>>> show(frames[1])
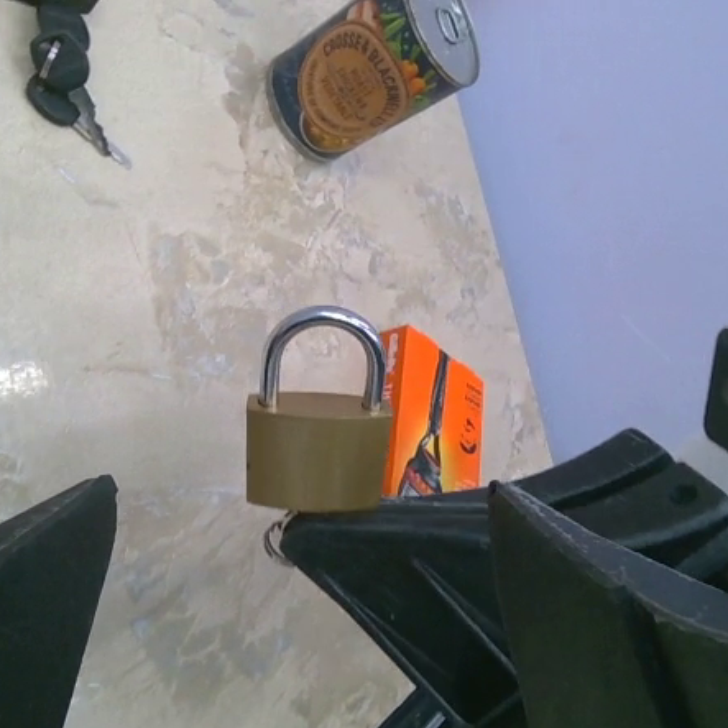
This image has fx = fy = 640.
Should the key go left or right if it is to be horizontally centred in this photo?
right
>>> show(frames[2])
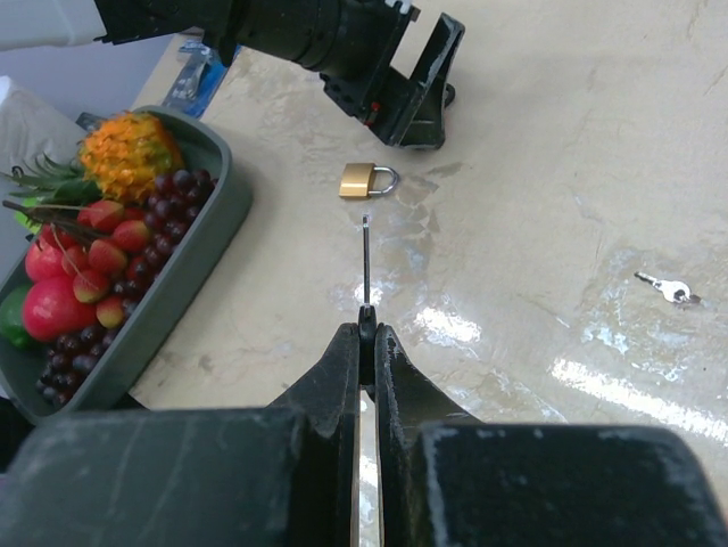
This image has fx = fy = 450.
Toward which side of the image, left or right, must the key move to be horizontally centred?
left
